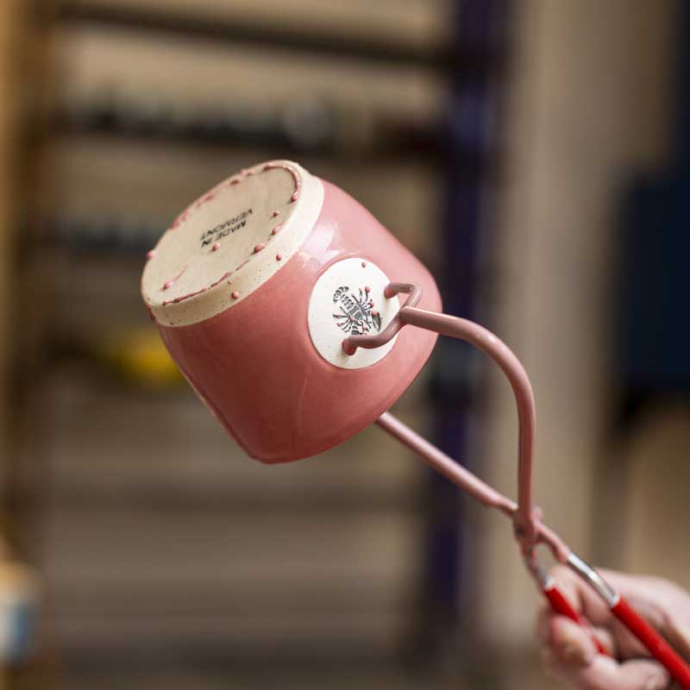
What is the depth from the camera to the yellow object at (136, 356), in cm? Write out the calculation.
Edges: (127, 329), (159, 386)
Actual span across the line of sight ≈ 15.6 cm
Apparent span = √((159 - 127)² + (386 - 329)²) = 65 px
Focal length ≈ 960 px
Distance = focal length · actual span / apparent span = 960 · 15.6 / 65 = 230.4 cm
